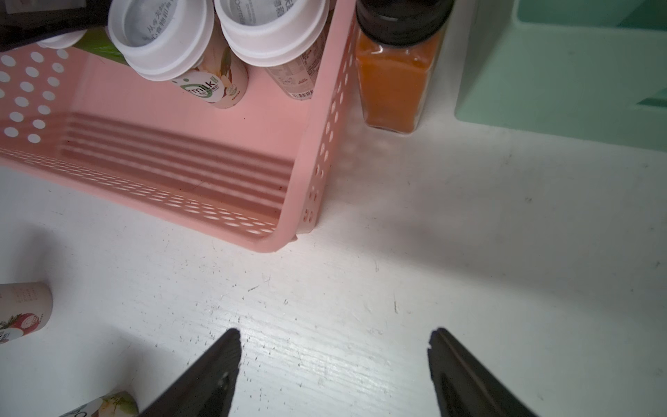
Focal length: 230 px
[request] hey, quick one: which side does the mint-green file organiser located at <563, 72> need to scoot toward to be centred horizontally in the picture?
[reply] left
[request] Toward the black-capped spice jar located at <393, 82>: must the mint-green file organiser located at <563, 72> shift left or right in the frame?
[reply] left
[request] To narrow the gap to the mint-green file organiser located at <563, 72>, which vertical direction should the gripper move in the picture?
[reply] up
